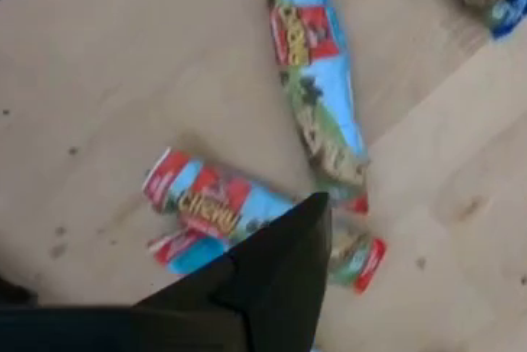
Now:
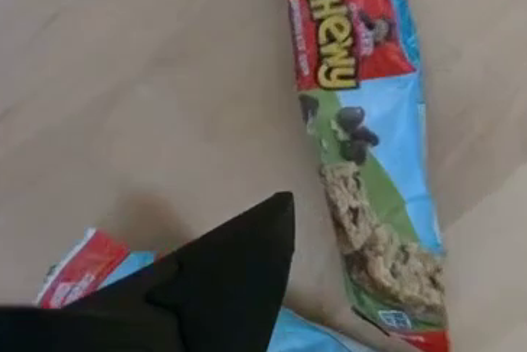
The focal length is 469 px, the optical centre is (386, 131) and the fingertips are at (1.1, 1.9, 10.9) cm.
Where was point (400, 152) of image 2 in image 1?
[336, 100]
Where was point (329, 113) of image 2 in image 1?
[295, 80]
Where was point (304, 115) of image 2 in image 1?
[282, 81]
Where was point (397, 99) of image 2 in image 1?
[333, 70]
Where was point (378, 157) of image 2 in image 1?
[323, 103]
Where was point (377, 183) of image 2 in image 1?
[323, 117]
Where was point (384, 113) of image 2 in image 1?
[326, 78]
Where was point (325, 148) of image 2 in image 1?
[294, 99]
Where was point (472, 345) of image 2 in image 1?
[389, 214]
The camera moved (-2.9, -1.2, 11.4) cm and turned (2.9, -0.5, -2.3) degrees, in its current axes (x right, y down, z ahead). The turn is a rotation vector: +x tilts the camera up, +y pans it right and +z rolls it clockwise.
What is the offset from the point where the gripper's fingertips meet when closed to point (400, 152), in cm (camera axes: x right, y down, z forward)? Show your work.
Match in image 1: (336, 100)
Lens distortion: small
Corrected for the turn = (336, 100) rotated by (-2.9, 0.5, 2.3) degrees = (341, 122)
Disparity in x = 341 - 400 = -59 px
Pixels from centre = 341 - 386 = -45 px
Depth = (focal length * move right - pixels from centre * move ahead) / disparity = (469 * (-2.9) - (-45) * 11.4) / (-59) = (-1360.1 - (-513)) / (-59) = -847.1 / (-59) = 14.4 cm
Right of the camera = (x - centre x) * depth / focal length = (400 - 386) * 14.4 / 469 = 0.4 cm
Down from the camera = (y - centre y) * depth / focal length = (152 - 131) * 14.4 / 469 = 0.6 cm
From the fingertips = (right, down, depth) - fingertips = (0.4, 0.6, 14.4) - (1.1, 1.9, 10.9) = (-0.7, -1.3, 3.5) cm
Is that point where the fingertips would close? no
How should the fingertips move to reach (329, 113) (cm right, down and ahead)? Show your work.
Match in image 1: (295, 80)
Lens distortion: small
Corrected for the turn = (295, 80) rotated by (-2.9, 0.5, 2.3) degrees = (301, 100)
Disparity in x = 301 - 329 = -28 px
Pixels from centre = 301 - 386 = -85 px
Depth = (focal length * move right - pixels from centre * move ahead) / disparity = (469 * (-2.9) - (-85) * 11.4) / (-28) = (-1360.1 - (-969)) / (-28) = -391.1 / (-28) = 14.0 cm
Right of the camera = (x - centre x) * depth / focal length = (329 - 386) * 14.0 / 469 = -1.7 cm
Down from the camera = (y - centre y) * depth / focal length = (113 - 131) * 14.0 / 469 = -0.5 cm
From the fingertips = (right, down, depth) - fingertips = (-1.7, -0.5, 14.0) - (1.1, 1.9, 10.9) = (-2.8, -2.4, 3.1) cm
Is that point where the fingertips would close? no
